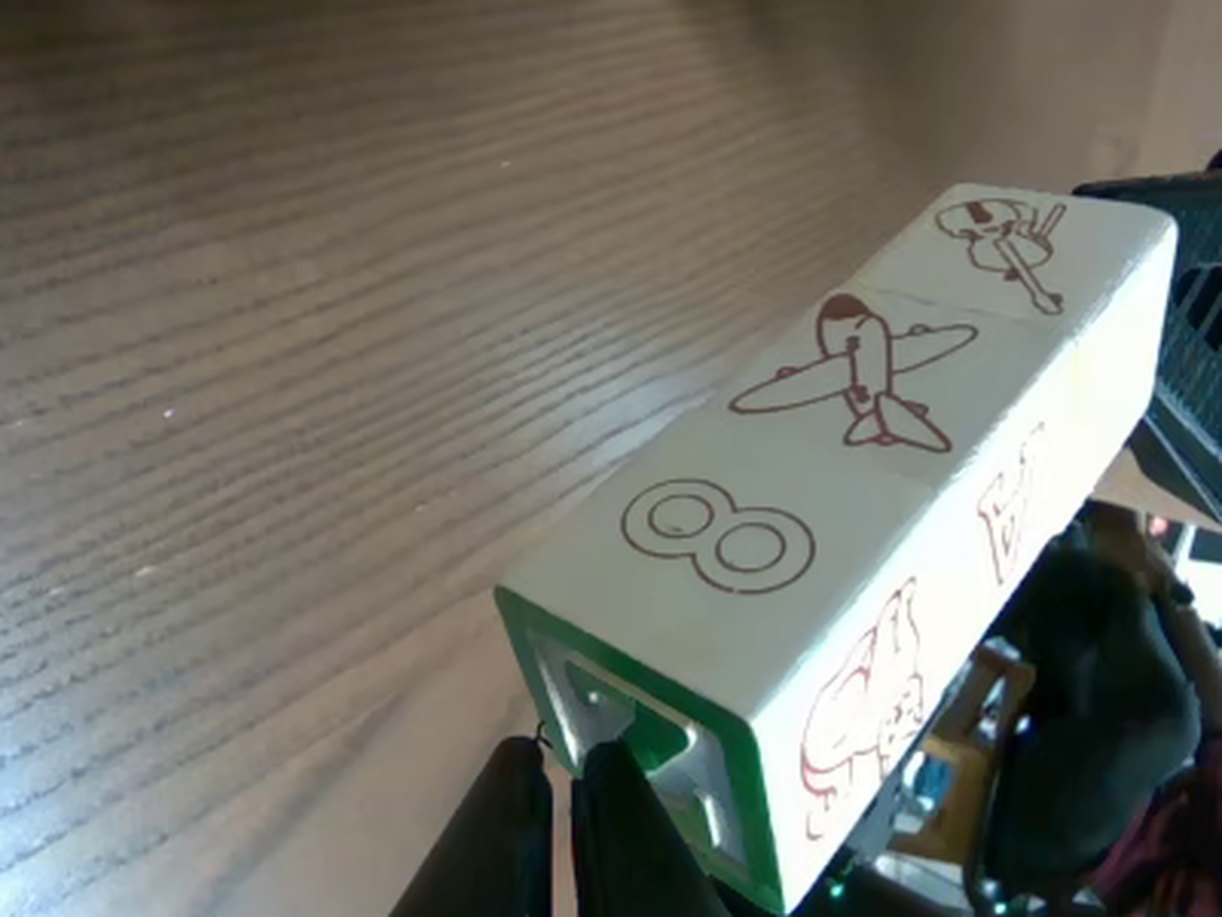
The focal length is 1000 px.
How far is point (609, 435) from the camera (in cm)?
24.9
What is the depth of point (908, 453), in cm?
10.3
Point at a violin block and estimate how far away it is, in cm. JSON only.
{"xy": [753, 603], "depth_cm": 9.1}
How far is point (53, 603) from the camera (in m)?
0.14
